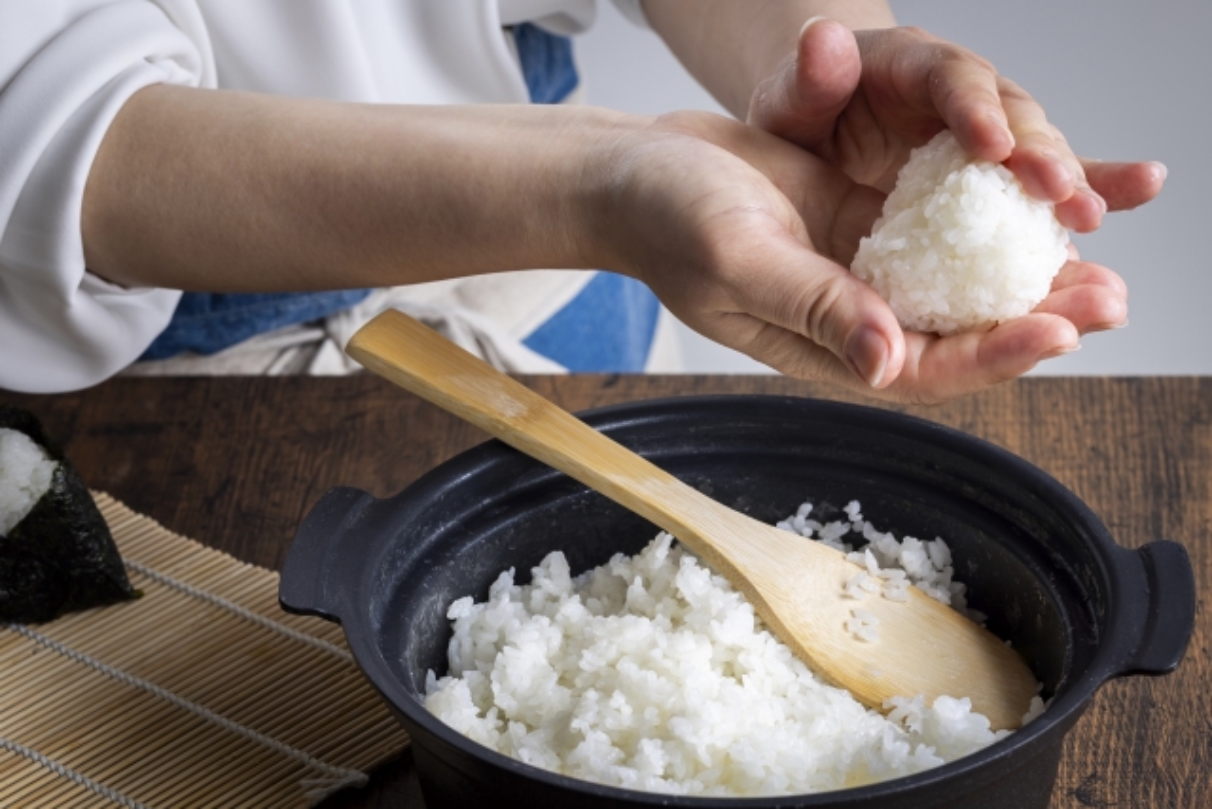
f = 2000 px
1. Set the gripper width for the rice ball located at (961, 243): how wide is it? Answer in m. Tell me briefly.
I'd say 0.061 m.
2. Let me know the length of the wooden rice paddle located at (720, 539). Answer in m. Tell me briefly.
About 0.233 m, I think.
